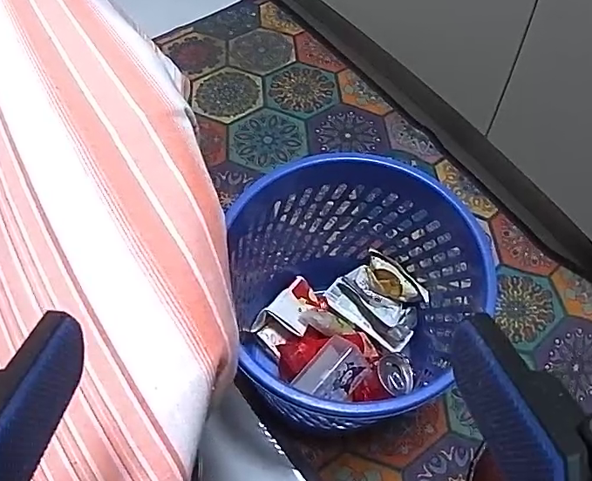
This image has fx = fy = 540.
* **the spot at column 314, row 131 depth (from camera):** 904 mm
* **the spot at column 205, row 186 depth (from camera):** 250 mm
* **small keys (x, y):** no small keys visible
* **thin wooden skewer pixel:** thin wooden skewer not found
